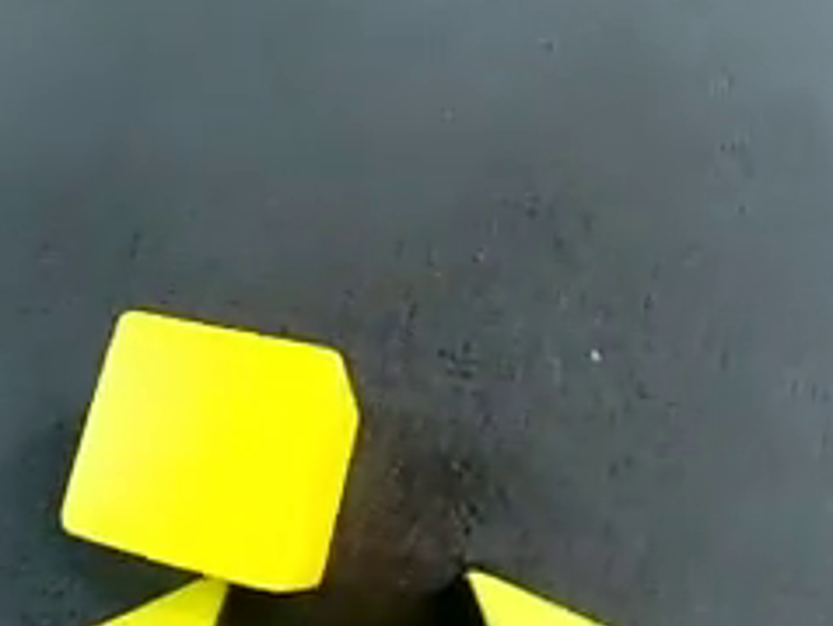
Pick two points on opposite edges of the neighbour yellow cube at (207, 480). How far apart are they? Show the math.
Actual size: about 3.0 cm
Edge pixels: (185, 569), (245, 332)
Size in pixels = sqrt((245 - 185)^2 + (569 - 332)^2) = 244 px
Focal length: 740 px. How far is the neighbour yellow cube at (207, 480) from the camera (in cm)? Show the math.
Depth = focal length * actual size / size in pixels = 740 * 3.0 / 244 = 9.1 cm
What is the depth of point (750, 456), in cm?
10.7
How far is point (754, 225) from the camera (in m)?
0.12
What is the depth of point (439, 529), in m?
0.11
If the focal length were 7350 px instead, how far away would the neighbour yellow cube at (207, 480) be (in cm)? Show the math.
Depth = focal length * actual size / size in pixels = 7350 * 3.0 / 244 = 90.4 cm
